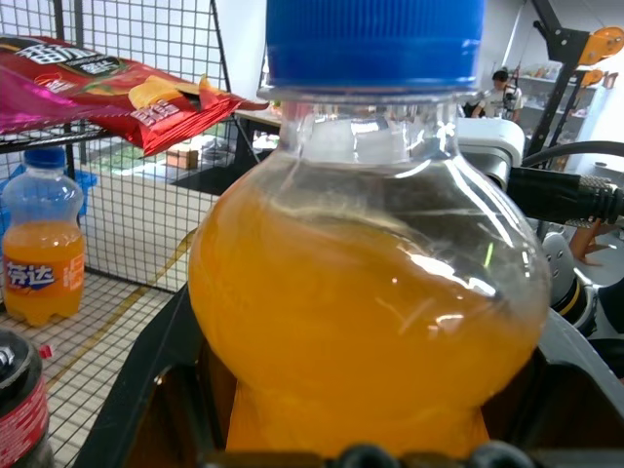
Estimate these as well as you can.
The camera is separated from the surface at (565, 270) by 24.8 cm.
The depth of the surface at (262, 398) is 6.4 cm.
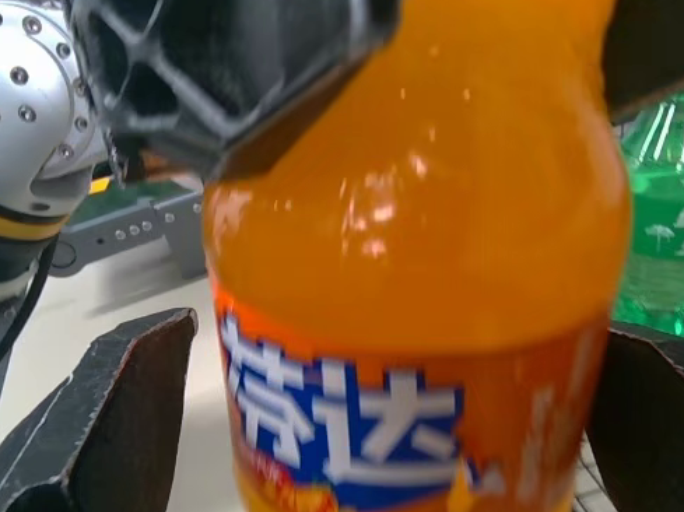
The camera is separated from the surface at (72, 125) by 18.2 cm.
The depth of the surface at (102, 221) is 41.2 cm.
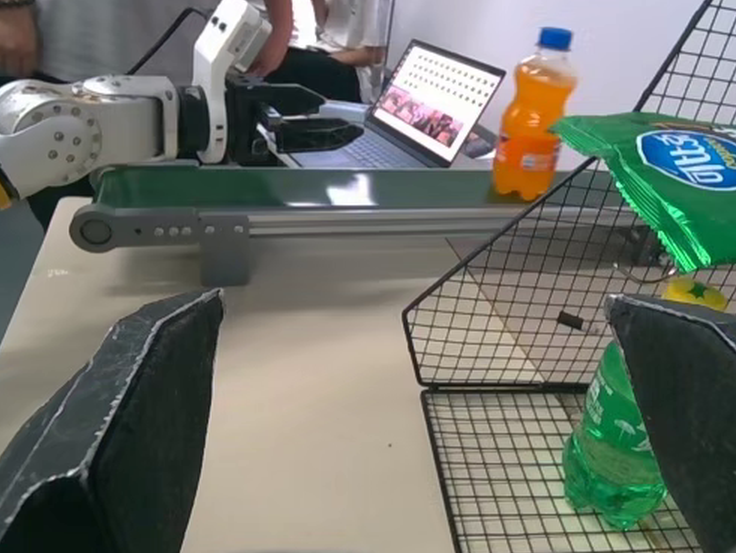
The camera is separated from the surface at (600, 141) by 27.1 cm.
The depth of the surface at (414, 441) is 38.2 cm.
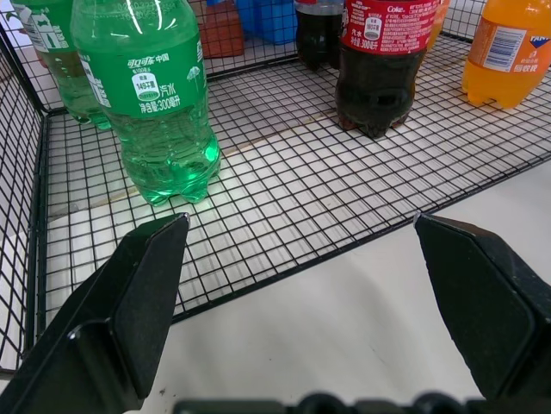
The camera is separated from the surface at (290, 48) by 40.6 cm.
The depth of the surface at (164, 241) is 8.4 cm.
